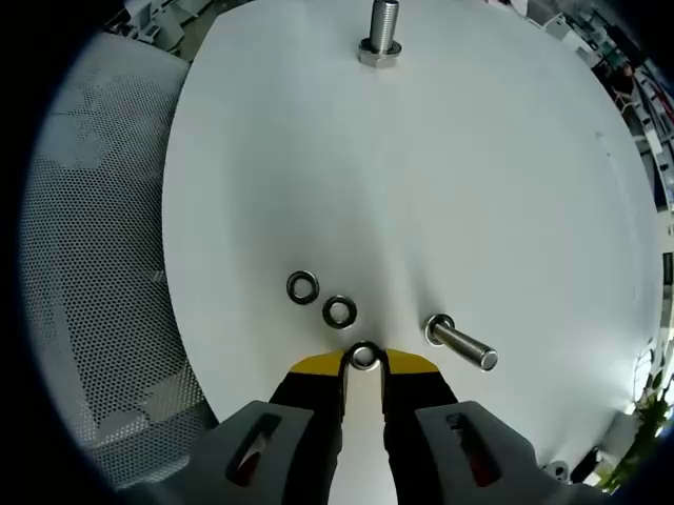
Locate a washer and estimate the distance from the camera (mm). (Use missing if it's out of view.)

(363, 357), 118 millimetres

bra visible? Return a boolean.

False

